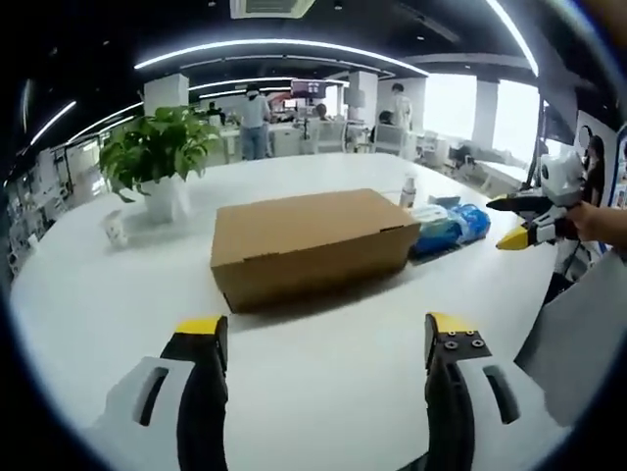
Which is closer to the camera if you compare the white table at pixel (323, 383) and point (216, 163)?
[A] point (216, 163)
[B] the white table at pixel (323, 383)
B
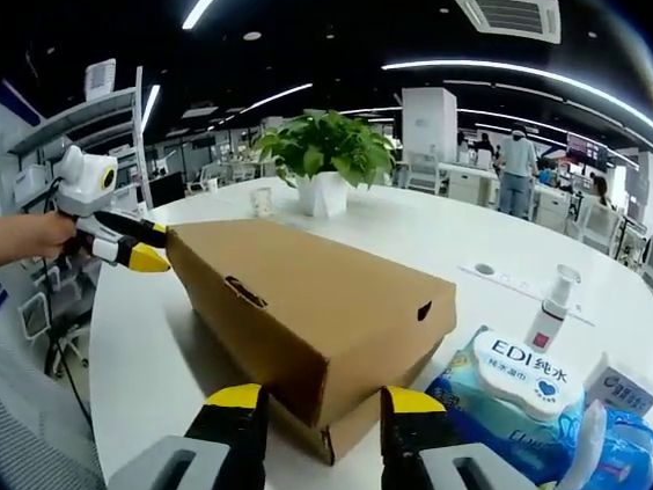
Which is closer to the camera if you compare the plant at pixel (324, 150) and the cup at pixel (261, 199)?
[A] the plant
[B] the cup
A
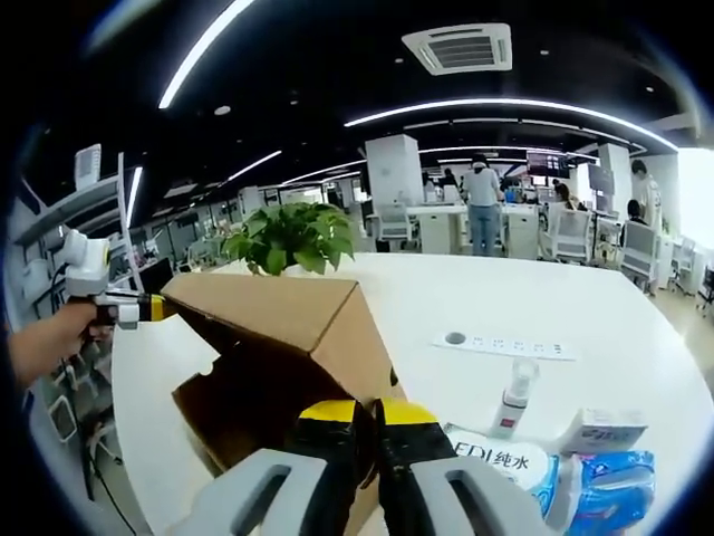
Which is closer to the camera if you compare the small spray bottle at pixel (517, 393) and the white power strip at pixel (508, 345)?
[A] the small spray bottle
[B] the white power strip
A
